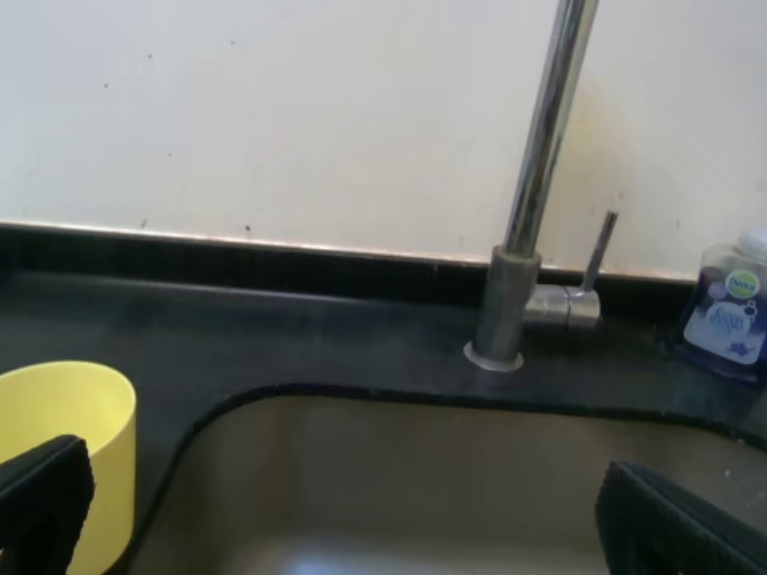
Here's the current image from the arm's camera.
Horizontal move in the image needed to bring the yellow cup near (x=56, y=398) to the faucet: right.
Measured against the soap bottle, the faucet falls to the left in the image.
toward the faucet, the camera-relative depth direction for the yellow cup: farther
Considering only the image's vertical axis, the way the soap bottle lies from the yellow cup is up.
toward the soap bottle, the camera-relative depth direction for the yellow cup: farther
